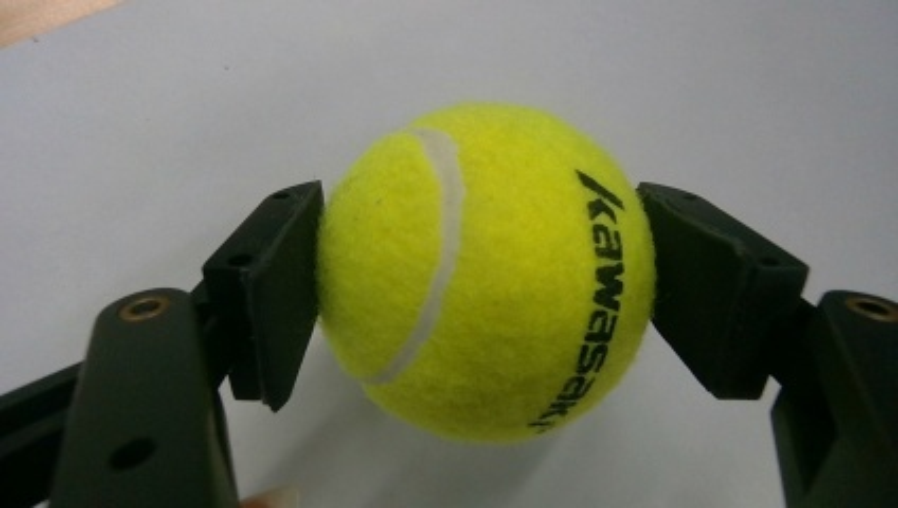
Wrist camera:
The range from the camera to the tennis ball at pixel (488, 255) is 7.6 cm.
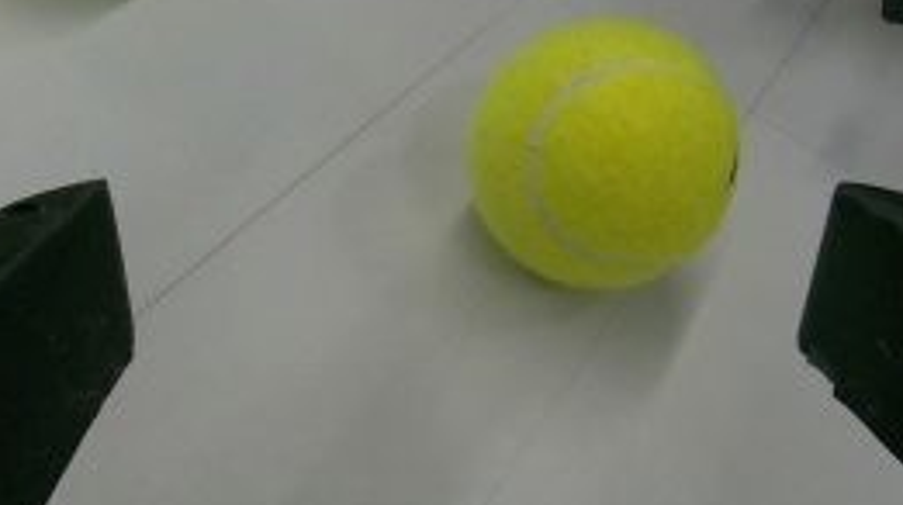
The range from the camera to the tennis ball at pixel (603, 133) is 16.1 cm.
